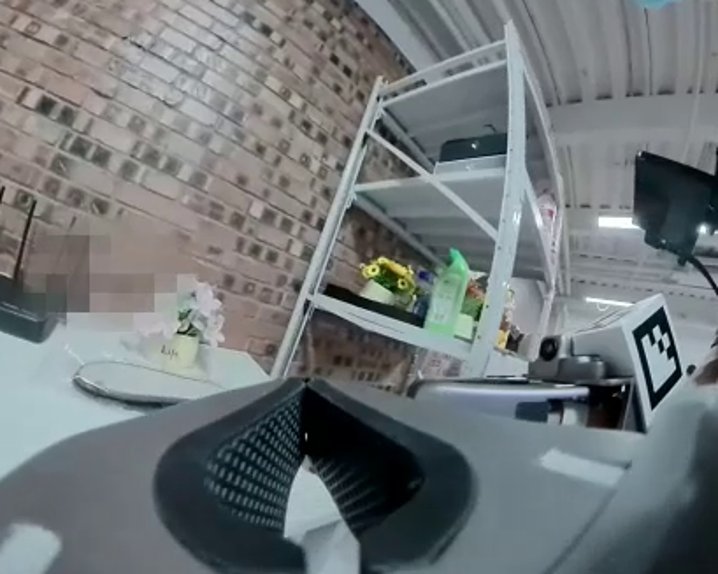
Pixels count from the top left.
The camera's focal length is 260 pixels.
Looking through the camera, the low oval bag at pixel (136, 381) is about 36.4 centimeters away.
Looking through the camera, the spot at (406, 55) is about 115.1 centimeters away.
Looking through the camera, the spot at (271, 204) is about 79.0 centimeters away.
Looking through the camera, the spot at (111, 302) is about 50.6 centimeters away.
